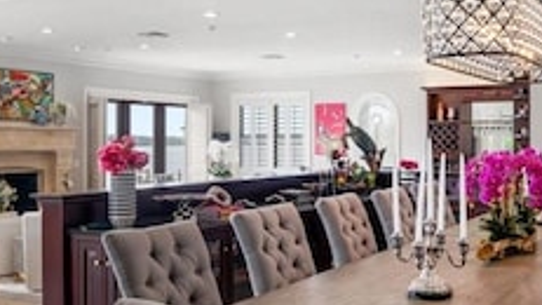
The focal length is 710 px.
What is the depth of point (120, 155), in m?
4.36
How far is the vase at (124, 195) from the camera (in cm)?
447.7
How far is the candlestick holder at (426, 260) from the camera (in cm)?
246.9
